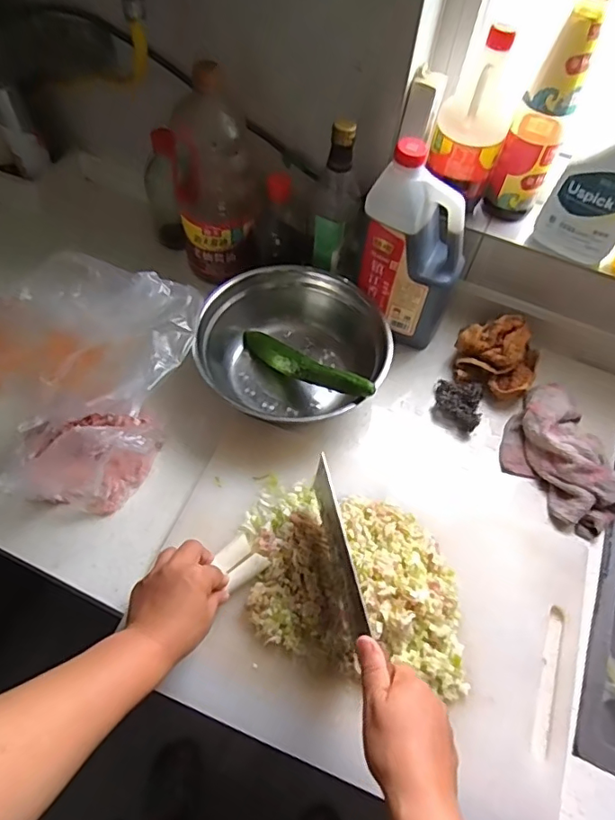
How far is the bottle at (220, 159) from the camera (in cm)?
73.7
